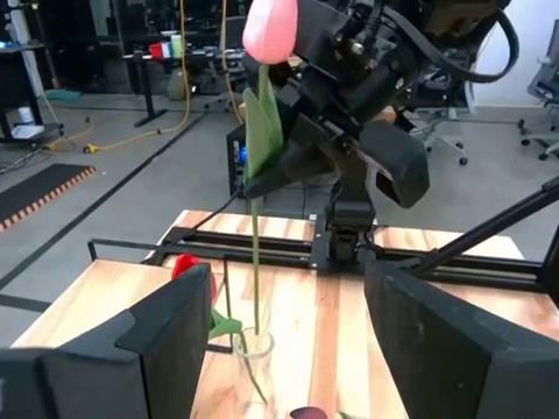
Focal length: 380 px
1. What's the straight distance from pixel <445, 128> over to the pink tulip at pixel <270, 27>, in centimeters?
Around 451 cm.
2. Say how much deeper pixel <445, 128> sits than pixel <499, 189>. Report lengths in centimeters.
Around 132 cm.
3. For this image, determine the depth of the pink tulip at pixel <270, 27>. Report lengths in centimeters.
Around 22 cm.
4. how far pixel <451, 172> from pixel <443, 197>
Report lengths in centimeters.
Around 50 cm.
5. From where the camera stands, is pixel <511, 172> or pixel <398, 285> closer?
Pixel <398, 285>.
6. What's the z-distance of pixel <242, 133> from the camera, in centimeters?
Around 270 cm.
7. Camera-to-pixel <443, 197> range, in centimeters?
Around 283 cm.
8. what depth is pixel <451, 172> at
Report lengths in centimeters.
Around 322 cm.
